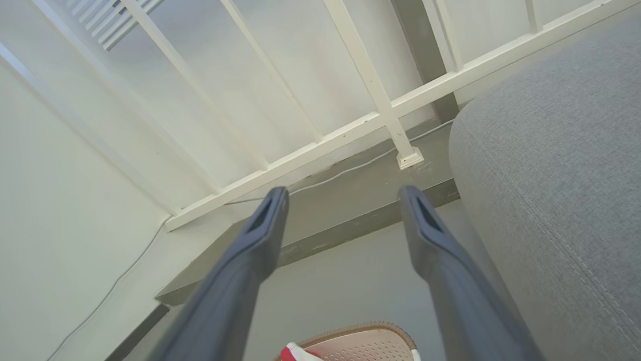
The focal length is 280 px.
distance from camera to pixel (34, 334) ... 80 centimeters
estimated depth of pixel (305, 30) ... 83 centimeters
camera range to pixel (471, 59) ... 83 centimeters
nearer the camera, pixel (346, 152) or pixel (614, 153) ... pixel (614, 153)
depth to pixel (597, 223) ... 20 centimeters
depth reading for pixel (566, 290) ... 20 centimeters
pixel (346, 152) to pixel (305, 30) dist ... 43 centimeters
